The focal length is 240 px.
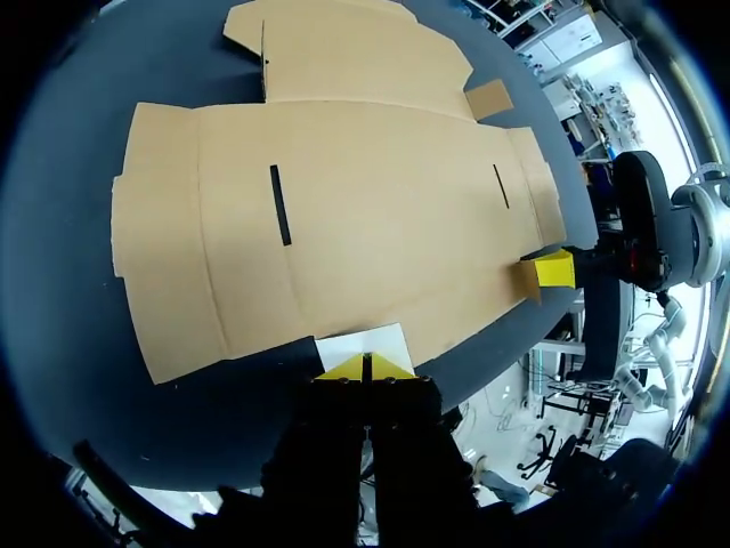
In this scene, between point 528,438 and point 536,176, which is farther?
point 528,438

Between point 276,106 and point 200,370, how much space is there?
0.151 metres

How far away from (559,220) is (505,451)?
6.949 feet

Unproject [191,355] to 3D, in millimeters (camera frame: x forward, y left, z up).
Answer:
(87, 85, -42)

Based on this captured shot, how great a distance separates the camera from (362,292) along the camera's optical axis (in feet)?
0.405

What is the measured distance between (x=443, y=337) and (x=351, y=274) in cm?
7.2

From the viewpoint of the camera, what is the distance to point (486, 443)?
3.917 feet

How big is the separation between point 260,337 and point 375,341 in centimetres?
5.7

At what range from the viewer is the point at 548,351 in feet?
3.470

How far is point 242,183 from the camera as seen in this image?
4.09 inches

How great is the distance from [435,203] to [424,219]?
0.052 ft

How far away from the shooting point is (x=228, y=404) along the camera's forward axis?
0.300ft

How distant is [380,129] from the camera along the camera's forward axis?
0.140 metres

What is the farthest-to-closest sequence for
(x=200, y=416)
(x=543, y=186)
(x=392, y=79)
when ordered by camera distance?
1. (x=543, y=186)
2. (x=392, y=79)
3. (x=200, y=416)

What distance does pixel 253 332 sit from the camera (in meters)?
0.101

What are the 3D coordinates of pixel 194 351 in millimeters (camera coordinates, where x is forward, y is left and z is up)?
(89, 83, -39)

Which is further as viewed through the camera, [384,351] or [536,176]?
[536,176]

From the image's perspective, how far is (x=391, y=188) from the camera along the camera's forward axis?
137 millimetres

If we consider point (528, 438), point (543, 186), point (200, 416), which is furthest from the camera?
point (528, 438)

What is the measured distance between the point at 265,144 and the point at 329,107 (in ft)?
0.162

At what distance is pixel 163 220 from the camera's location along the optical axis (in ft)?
0.284

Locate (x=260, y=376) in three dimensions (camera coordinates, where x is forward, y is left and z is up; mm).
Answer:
(100, 52, -52)

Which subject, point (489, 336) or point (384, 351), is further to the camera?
point (489, 336)
